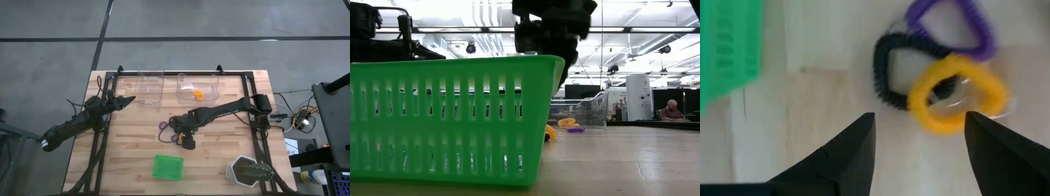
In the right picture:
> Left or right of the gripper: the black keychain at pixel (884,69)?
left
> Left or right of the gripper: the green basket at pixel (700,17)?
left
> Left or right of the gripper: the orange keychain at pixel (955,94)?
right
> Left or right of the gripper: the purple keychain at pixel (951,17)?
right
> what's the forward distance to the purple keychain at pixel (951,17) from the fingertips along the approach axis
6.8 cm
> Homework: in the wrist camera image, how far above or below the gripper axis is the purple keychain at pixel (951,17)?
up by 3.5 cm
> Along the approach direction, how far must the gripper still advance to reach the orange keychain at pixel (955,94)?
5.3 cm
